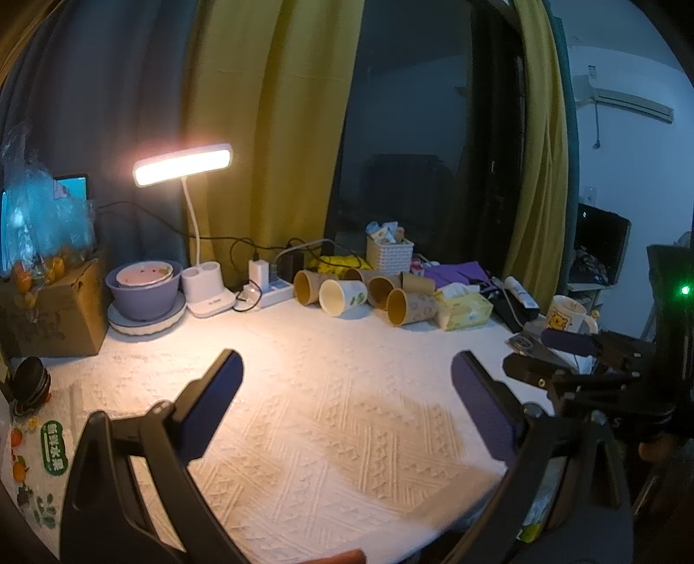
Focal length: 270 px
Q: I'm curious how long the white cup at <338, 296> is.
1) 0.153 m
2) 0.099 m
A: 2
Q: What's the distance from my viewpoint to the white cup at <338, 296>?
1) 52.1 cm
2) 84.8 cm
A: 1
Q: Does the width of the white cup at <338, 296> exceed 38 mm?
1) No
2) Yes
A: 2
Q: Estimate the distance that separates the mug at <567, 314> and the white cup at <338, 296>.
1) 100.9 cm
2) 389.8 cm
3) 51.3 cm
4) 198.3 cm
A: 3
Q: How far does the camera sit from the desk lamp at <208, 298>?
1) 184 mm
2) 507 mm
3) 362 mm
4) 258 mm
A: 2
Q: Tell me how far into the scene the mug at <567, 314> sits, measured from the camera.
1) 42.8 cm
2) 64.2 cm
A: 1
